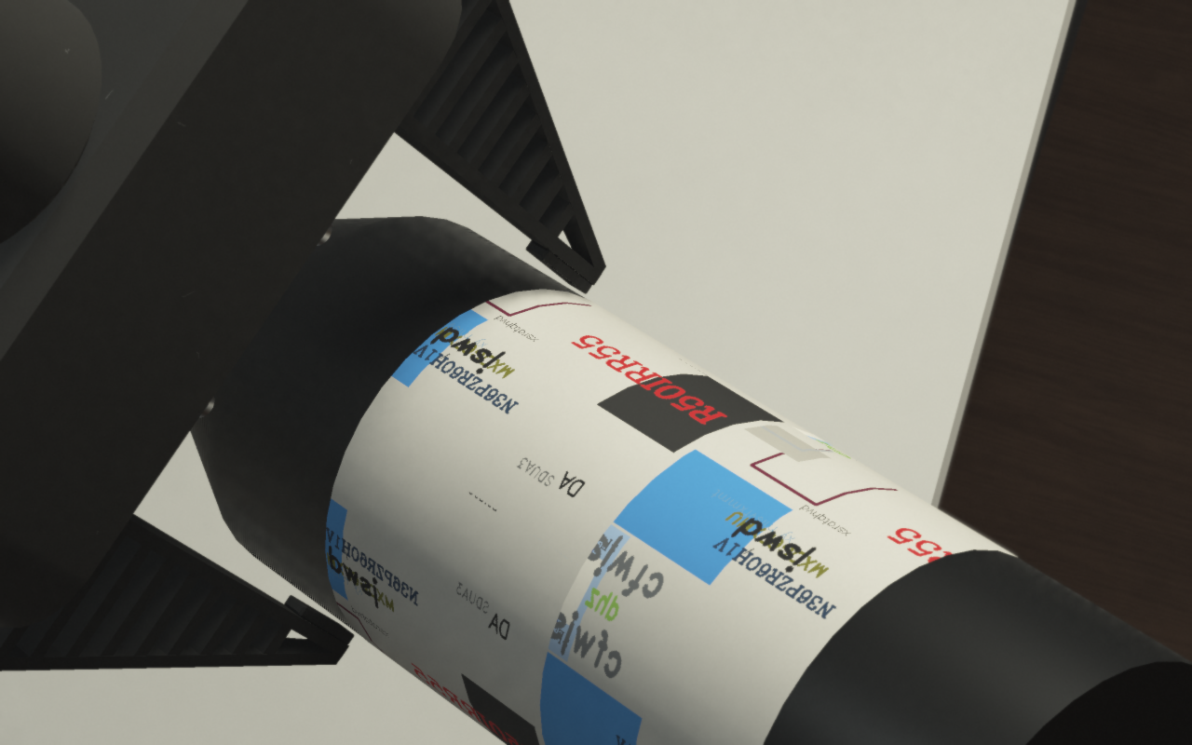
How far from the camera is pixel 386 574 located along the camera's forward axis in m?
0.625

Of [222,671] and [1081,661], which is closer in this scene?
[1081,661]

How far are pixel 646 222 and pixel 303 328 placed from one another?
0.337 meters

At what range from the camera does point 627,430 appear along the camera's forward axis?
605 millimetres

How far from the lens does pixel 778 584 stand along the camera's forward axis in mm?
572

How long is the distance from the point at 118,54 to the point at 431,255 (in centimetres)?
12.4

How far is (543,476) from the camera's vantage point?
604 mm

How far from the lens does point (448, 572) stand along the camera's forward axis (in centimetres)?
61.2

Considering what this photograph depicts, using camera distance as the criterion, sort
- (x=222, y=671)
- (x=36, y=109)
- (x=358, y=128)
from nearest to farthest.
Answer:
(x=36, y=109) < (x=358, y=128) < (x=222, y=671)

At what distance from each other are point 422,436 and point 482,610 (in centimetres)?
3.5

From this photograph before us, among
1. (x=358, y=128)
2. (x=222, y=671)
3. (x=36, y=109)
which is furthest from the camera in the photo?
(x=222, y=671)

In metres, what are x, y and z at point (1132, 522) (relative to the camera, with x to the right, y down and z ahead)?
(0.271, 0.076, 1.779)

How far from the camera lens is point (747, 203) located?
0.978 meters

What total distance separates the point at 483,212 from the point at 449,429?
14.22 inches

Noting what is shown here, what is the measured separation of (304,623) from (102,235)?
122 millimetres

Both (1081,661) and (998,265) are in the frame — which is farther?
(998,265)

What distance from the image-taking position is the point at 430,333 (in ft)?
2.082

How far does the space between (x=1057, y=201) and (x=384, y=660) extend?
38.38 inches

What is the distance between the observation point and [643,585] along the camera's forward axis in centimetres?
58.4

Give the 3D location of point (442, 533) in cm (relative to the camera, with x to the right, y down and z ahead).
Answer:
(-2.7, 2.8, 61.3)

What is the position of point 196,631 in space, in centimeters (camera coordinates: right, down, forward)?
(-7.1, 4.6, 62.4)

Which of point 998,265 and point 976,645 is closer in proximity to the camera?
point 976,645

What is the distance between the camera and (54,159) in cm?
52.9
